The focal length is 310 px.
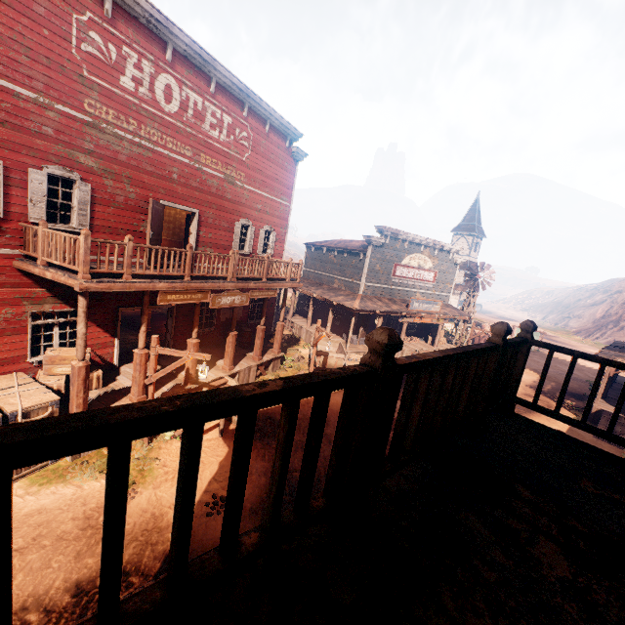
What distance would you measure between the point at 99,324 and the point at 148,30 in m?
9.68

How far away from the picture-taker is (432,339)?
81.6ft

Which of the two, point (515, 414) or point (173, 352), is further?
point (173, 352)

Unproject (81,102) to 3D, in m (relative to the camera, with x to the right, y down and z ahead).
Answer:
(-6.57, -5.99, 8.89)

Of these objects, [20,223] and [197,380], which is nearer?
[20,223]

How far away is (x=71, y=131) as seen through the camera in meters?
8.84

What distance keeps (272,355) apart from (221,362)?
289cm

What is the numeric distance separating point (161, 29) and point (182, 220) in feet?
23.0

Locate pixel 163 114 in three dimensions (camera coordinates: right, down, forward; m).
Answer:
(-5.25, -6.97, 11.01)

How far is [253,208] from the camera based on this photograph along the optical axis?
1623cm

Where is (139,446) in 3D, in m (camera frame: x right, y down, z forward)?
(-5.03, 3.89, 9.06)

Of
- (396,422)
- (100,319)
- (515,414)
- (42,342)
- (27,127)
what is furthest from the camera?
(100,319)

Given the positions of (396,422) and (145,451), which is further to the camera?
(145,451)

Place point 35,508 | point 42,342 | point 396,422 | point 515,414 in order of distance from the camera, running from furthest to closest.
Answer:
point 42,342 > point 35,508 > point 515,414 > point 396,422

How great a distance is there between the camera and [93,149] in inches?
370

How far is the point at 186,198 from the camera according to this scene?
1258 cm

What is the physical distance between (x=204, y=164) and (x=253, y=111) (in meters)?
4.05

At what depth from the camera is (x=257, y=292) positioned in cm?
1284

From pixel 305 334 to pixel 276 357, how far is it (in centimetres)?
699

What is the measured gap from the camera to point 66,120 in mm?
8688

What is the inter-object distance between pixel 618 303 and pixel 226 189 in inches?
3139

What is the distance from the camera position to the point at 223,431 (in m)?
10.2

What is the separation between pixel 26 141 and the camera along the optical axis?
806 cm
